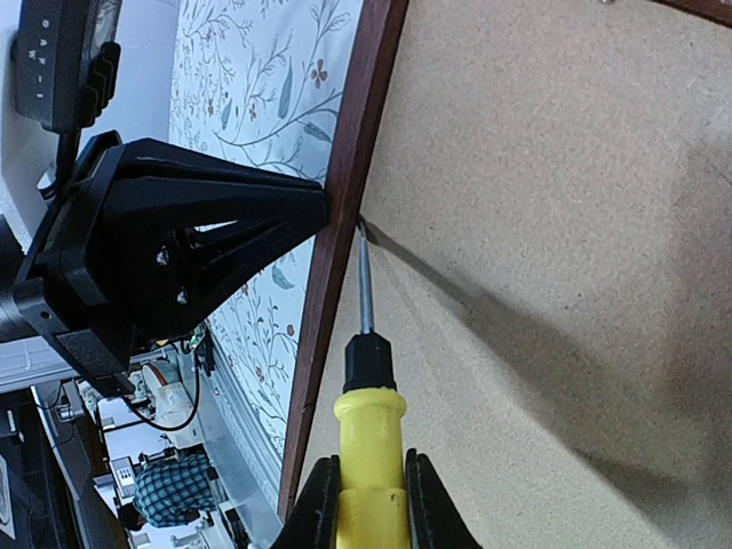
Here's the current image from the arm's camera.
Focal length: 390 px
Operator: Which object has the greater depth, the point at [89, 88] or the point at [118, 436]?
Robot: the point at [118, 436]
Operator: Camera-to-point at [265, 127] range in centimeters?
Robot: roughly 22.2 centimeters
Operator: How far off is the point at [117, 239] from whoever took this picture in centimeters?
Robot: roughly 10.7 centimeters
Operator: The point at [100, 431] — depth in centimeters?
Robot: roughly 337.8 centimeters
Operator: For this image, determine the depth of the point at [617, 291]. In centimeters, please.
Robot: roughly 7.5 centimeters
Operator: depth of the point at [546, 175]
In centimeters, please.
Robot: roughly 8.4 centimeters
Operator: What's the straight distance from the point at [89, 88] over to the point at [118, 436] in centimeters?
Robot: roughly 448.2 centimeters
